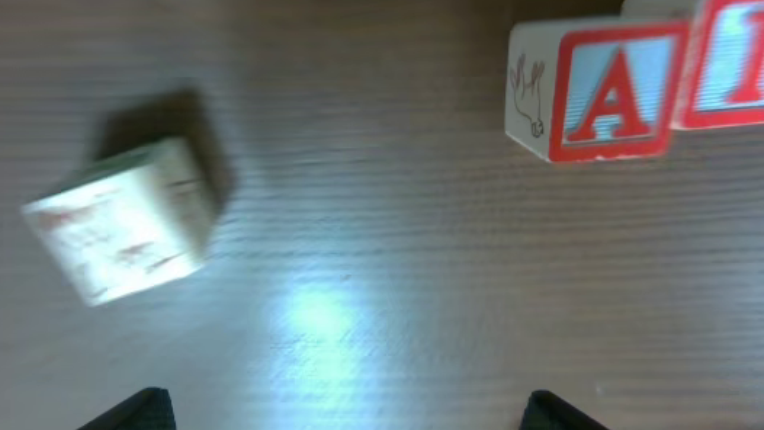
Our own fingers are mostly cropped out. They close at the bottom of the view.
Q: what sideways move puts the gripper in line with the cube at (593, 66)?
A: 0.055 metres right.
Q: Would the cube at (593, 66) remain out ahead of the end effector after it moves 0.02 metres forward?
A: Yes.
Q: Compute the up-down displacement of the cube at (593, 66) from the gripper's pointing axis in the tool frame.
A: 0.062 metres up.
